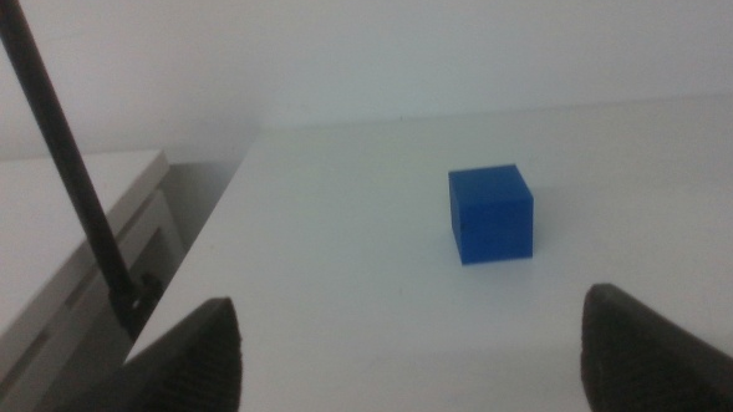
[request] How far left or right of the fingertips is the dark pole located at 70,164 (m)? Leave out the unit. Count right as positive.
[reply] -0.262
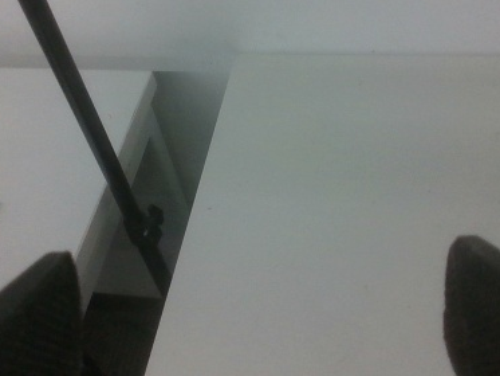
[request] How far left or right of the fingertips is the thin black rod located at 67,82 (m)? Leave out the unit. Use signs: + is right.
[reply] -0.151
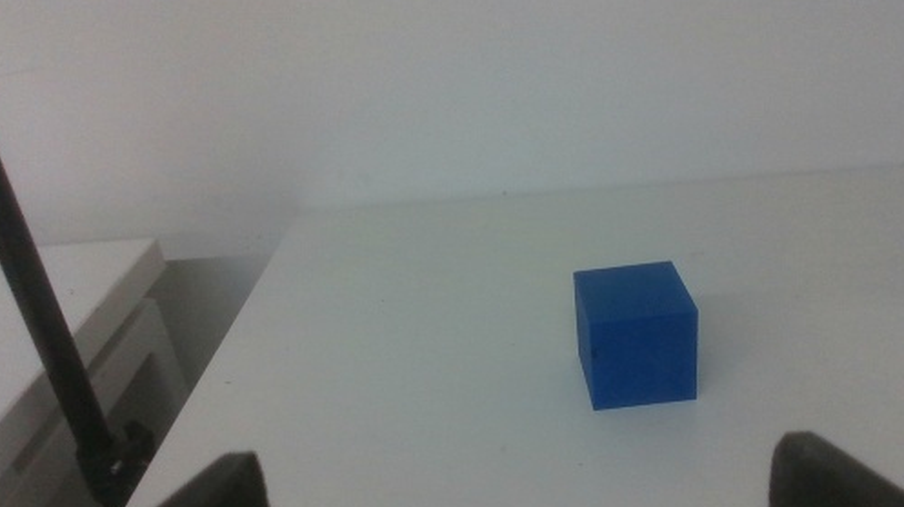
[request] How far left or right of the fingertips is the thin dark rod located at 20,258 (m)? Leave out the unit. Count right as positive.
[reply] -0.261
